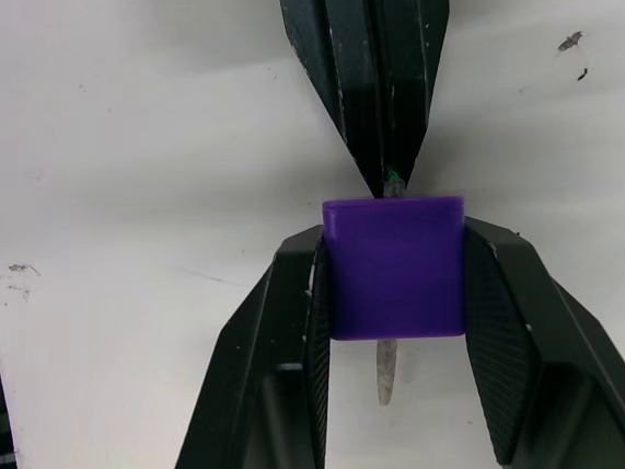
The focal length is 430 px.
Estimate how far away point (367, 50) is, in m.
0.085
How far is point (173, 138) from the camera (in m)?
0.112
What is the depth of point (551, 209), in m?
0.113
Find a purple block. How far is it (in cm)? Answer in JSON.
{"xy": [394, 269], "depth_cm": 8.4}
